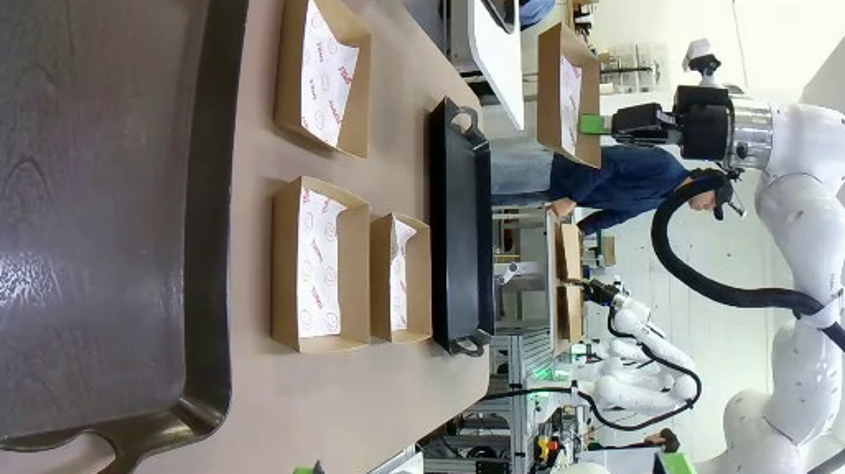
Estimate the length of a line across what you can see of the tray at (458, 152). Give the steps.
True span ≈ 40.2 cm
Edge pixels: (458, 107), (464, 352)
Apparent span = √((464 − 458)² + (352 − 107)²) = 245 px
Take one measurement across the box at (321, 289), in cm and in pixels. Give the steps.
True span ≈ 15.8 cm
Edge pixels: (321, 181), (321, 353)
Apparent span = 353 − 181 = 172 px
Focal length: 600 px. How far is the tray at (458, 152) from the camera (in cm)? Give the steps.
Depth = focal length × true span / apparent span = 600 × 40.2 / 245 = 98.4 cm
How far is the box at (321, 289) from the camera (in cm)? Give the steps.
Depth = focal length × true span / apparent span = 600 × 15.8 / 172 = 55.1 cm
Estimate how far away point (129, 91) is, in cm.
31.1
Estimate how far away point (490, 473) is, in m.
2.657
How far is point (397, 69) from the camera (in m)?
0.752
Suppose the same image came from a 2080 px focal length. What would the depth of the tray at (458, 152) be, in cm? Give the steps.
Depth = focal length × true span / apparent span = 2080 × 40.2 / 245 = 341.3 cm
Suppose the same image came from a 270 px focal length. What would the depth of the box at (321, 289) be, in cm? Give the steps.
Depth = focal length × true span / apparent span = 270 × 15.8 / 172 = 24.8 cm
